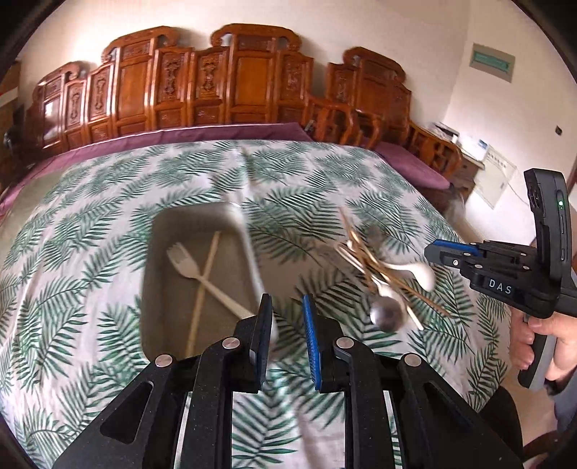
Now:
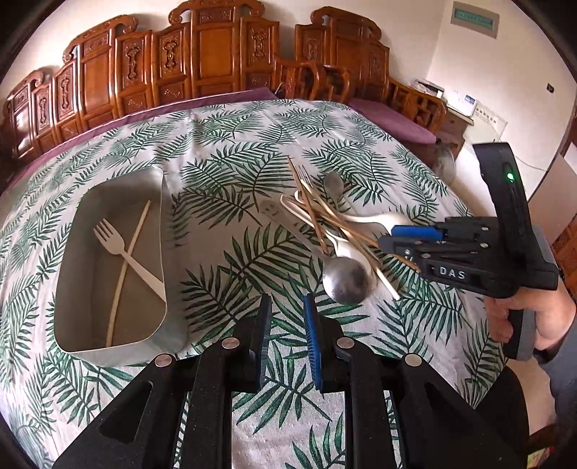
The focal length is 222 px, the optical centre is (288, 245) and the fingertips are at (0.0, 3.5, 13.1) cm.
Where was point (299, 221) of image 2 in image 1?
[351, 265]
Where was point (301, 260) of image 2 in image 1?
[354, 298]
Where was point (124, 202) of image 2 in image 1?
[197, 229]
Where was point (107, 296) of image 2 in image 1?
[183, 316]
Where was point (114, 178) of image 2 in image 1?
[184, 203]
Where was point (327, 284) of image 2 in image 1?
[373, 316]
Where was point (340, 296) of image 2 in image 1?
[382, 324]
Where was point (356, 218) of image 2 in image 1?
[391, 265]
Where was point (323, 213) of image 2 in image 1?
[368, 260]
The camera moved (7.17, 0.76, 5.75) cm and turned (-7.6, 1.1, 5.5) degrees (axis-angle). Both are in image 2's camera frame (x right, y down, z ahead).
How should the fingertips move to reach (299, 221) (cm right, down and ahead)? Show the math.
In image 1: (351, 265)
Lens distortion: small
Without the rotation = (351, 265) rotated by (7.6, -1.1, -5.5) degrees = (347, 230)
Parallax in x = 347 - 299 = 48 px
Pixels from centre = 347 - 288 = 59 px
Depth = (focal length * move right - pixels from centre * move ahead) / parallax = (222 * 7.17 - 59 * 5.75) / 48 = (1591.74 - 339.25) / 48 = 1252.49 / 48 = 26.1 cm
Right of the camera = (x - centre x) * depth / focal length = (299 - 288) * 26.1 / 222 = 1.3 cm
Down from the camera = (y - centre y) * depth / focal length = (221 - 245) * 26.1 / 222 = -2.8 cm
Offset = (right, down, depth) - fingertips = (1.3, -2.8, 26.1) - (0.0, 3.5, 13.1) = (1.3, -6.3, 13.0) cm
Is that point where the fingertips would close? no
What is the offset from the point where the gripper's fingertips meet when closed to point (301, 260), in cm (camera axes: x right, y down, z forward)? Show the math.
In image 1: (354, 298)
Lens distortion: too large to triangulate
Estimated depth ~ 22.6 cm
Right of the camera = (x - centre x) * depth / focal length = (301 - 288) * 22.6 / 222 = 1.3 cm
Down from the camera = (y - centre y) * depth / focal length = (260 - 245) * 22.6 / 222 = 1.5 cm
Offset = (right, down, depth) - fingertips = (1.3, 1.5, 22.6) - (0.0, 3.5, 13.1) = (1.3, -2.0, 9.5) cm
Is that point where the fingertips would close? no
